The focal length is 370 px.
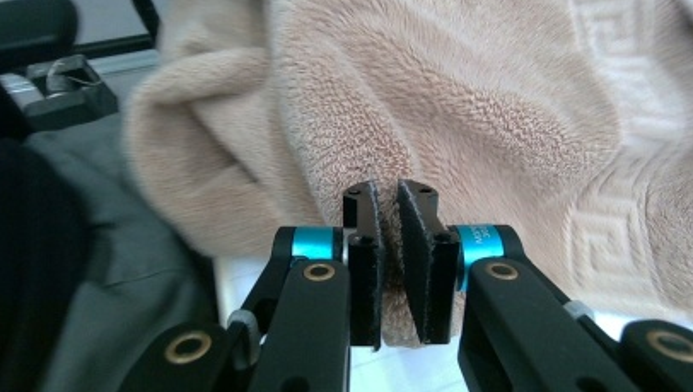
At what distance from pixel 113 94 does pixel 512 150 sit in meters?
1.274

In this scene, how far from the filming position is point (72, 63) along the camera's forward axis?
39.99 inches

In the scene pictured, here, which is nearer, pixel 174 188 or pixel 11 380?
pixel 174 188

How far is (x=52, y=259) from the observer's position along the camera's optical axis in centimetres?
24.7

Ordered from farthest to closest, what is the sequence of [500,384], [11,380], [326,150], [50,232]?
[50,232]
[11,380]
[326,150]
[500,384]

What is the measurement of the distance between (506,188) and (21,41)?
0.408 meters

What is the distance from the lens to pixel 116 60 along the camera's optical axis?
4.007 feet

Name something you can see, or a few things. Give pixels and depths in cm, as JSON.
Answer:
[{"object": "towel", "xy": [465, 123], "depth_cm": 15.4}]

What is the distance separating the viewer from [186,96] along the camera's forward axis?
162 millimetres

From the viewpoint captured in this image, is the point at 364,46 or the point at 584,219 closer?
the point at 364,46

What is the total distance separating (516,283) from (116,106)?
51.61 inches

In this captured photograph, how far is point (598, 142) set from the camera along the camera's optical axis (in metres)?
0.170

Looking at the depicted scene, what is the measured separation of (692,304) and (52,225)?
383 mm

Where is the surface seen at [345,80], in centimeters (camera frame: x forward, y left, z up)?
(13.3, 0.0, 4.1)

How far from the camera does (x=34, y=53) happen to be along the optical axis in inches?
12.97

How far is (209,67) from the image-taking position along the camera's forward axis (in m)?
0.160

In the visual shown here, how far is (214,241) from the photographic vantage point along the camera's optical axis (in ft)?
0.567

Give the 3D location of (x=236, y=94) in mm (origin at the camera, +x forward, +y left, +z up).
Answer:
(166, 49, 45)
